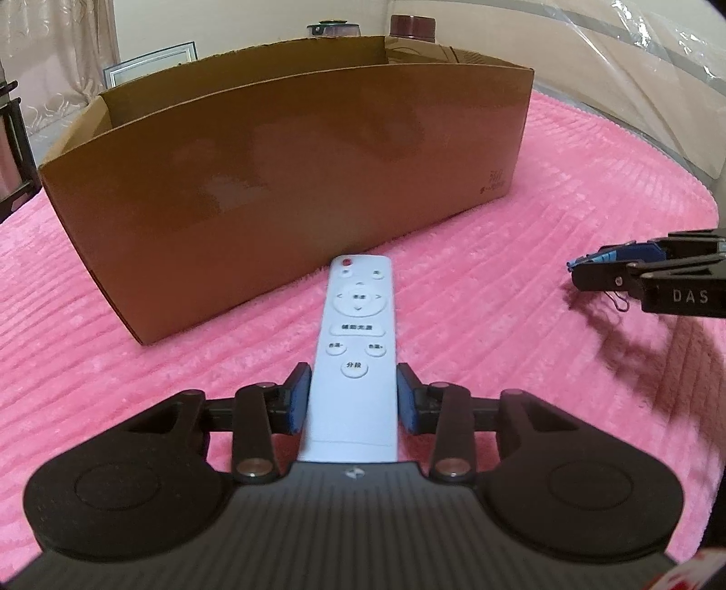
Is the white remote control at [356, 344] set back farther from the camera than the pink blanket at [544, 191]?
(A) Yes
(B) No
B
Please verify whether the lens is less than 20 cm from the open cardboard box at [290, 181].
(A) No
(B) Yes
B
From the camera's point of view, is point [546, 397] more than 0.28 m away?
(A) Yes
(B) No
B
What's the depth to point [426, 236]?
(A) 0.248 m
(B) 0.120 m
A
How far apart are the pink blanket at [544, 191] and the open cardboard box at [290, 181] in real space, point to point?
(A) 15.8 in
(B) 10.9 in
B
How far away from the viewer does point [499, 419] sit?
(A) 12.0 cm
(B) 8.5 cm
B
